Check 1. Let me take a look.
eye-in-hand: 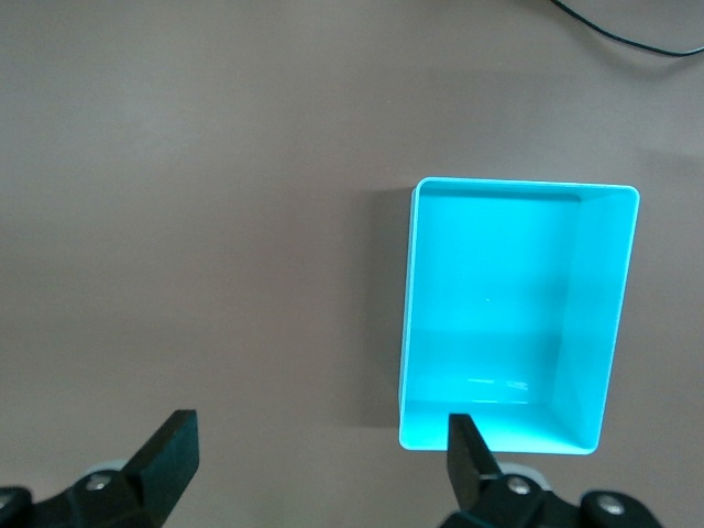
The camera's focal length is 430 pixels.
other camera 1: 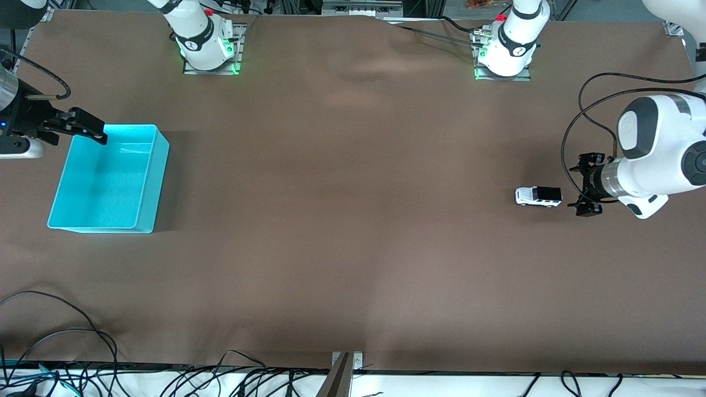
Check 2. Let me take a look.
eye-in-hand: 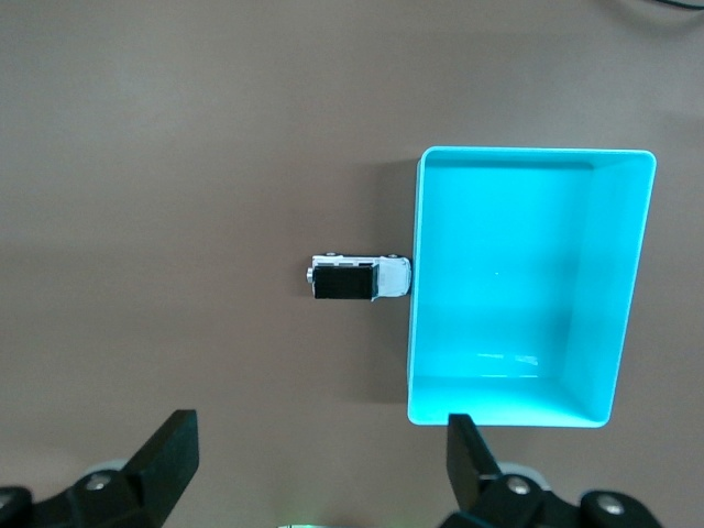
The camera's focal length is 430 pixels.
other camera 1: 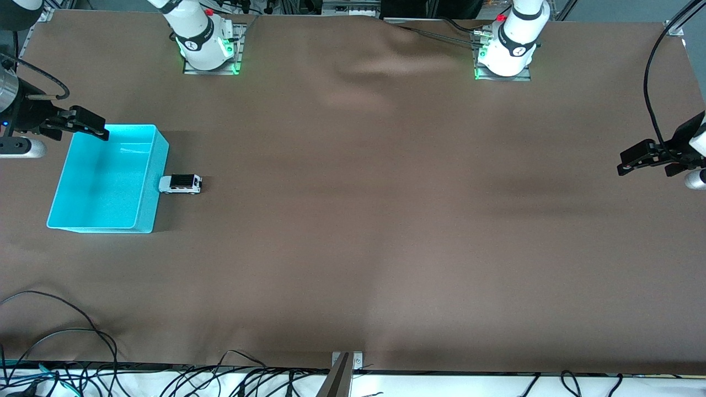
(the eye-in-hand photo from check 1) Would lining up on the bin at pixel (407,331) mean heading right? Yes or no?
yes
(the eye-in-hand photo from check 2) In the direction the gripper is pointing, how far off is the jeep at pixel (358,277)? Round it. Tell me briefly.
0.36 metres from the fingertips.
